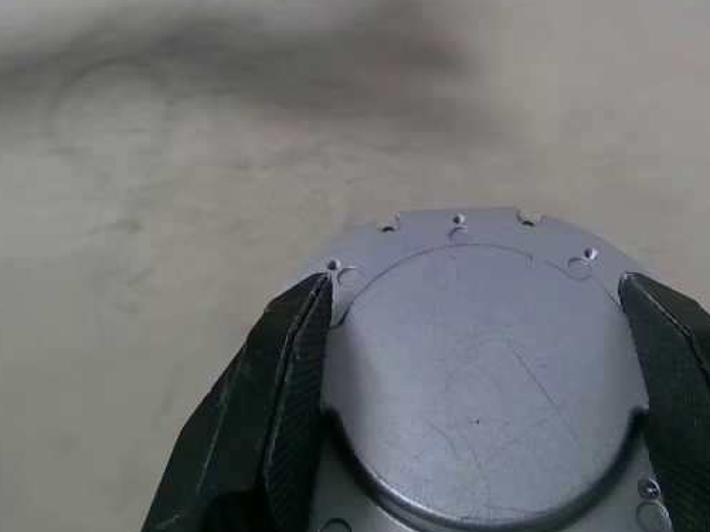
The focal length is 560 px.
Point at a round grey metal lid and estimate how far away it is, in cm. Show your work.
Location: (483, 395)
Endpoints: (324, 383), (641, 378)
Size in pixels = sqrt((641 - 324)**2 + (383 - 378)**2) = 317 px
Real size ~ 5.2 cm
Distance = focal length * real size / size in pixels = 560 * 5.2 / 317 = 9.2 cm
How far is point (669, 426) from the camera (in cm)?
8.0
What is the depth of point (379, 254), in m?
0.113
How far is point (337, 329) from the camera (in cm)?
10.0
